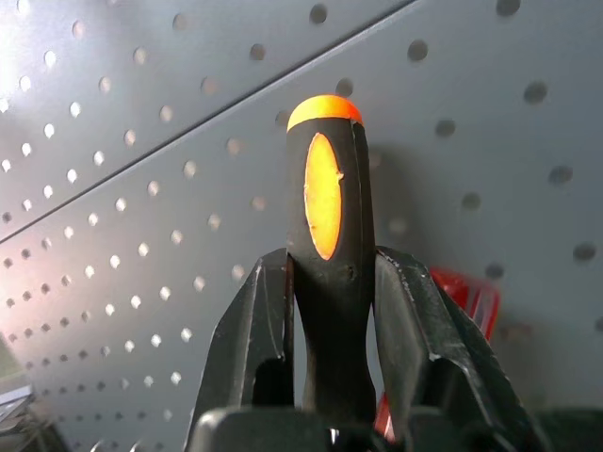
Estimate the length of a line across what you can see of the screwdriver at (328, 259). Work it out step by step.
Physical span ≈ 2.0 cm
Endpoints: (292, 259), (373, 259)
Apparent span = 373 - 292 = 81 px
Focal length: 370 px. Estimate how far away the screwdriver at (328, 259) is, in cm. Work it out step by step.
Distance = focal length · physical span / apparent span = 370 · 2.0 / 81 = 9.1 cm
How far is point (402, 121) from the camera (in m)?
0.116
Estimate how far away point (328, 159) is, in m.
0.089
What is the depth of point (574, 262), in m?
0.109
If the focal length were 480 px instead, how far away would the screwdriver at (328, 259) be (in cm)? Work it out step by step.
Distance = focal length · physical span / apparent span = 480 · 2.0 / 81 = 11.9 cm
